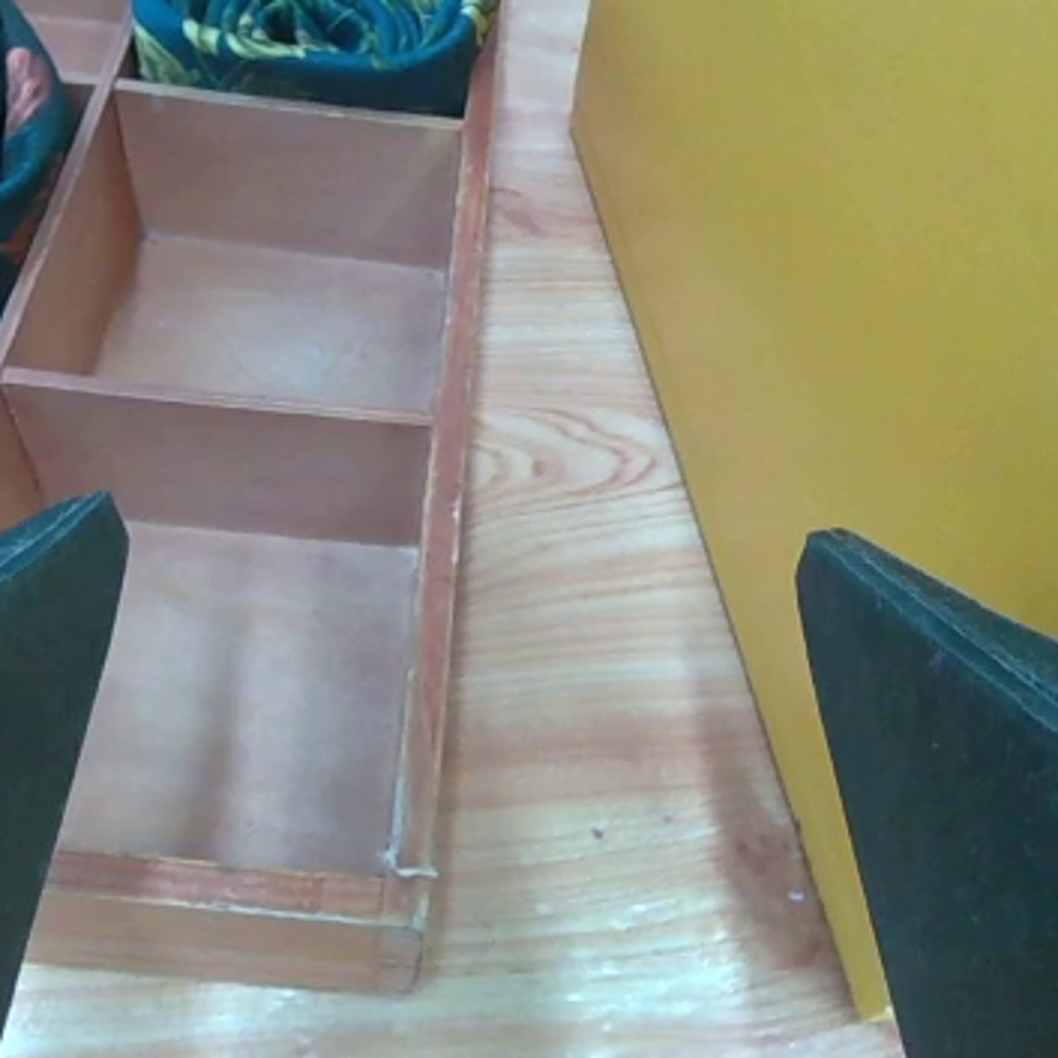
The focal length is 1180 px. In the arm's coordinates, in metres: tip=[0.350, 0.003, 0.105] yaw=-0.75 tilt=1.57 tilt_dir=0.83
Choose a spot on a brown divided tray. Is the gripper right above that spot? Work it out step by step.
Brown divided tray: at (238, 340)
Where the gripper would land: (441, 696)
Error right in the picture ≈ -0.051 m
Error up in the picture ≈ 0.109 m
Picture right, in the arm's axes = (cos(yaw), sin(yaw)) = (cos(-0.75), sin(-0.75)) = (0.732, -0.682)
Picture up, in the arm's axes = (-sin(yaw), cos(yaw)) = (0.682, 0.732)
Move = error right · picture right + error up · picture up = -0.051 · (0.732, -0.682) + 0.109 · (0.682, 0.732) = (0.037, 0.115) m
New position = tip + move = (0.350, 0.003) + (0.037, 0.115) = (0.387, 0.118) m
Distance to move = √(0.037² + 0.115²) = 0.121 m
Lined up (within 0.02 m)? 0.121 ≥ 0.02, so no
